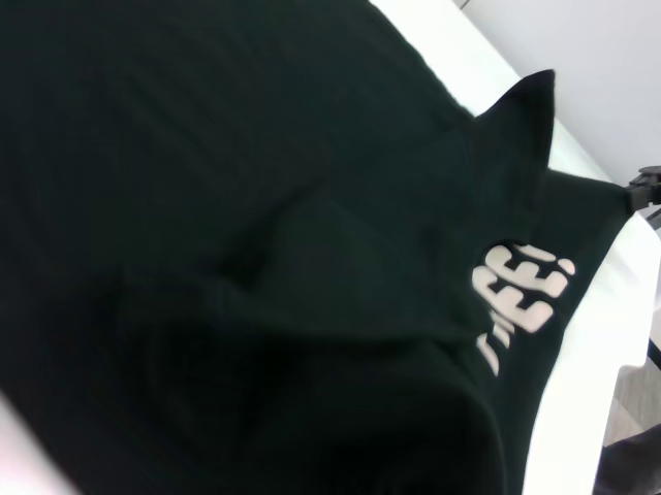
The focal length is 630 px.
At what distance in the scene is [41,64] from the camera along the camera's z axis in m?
0.32

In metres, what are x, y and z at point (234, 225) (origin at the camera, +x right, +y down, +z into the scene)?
(-0.047, -0.014, 0.335)

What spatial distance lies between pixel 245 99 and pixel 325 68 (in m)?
0.11

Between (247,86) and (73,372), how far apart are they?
23.0 cm

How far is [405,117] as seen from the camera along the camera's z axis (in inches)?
20.24

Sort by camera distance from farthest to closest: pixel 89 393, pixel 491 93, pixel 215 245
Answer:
pixel 491 93 → pixel 215 245 → pixel 89 393

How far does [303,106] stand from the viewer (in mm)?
438

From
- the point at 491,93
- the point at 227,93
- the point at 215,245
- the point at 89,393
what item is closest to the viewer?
the point at 89,393

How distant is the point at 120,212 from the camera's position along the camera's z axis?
298mm

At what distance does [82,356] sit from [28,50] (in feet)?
0.54

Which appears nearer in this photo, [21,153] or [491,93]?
[21,153]

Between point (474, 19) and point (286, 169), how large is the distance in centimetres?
62.5

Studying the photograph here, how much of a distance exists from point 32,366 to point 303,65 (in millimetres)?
302

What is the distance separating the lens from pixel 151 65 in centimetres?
36.9

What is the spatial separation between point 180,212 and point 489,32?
0.71m

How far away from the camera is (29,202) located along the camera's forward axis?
10.90 inches

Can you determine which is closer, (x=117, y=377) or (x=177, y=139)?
(x=117, y=377)

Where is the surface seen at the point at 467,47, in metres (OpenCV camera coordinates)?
(0.179, -0.253, 0.788)

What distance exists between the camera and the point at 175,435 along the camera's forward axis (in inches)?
10.16

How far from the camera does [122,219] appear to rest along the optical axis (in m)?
0.30

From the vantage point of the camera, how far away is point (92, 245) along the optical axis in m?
0.28

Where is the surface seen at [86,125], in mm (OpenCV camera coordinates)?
(-118, -63, 317)

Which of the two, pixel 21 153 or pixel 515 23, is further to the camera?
pixel 515 23
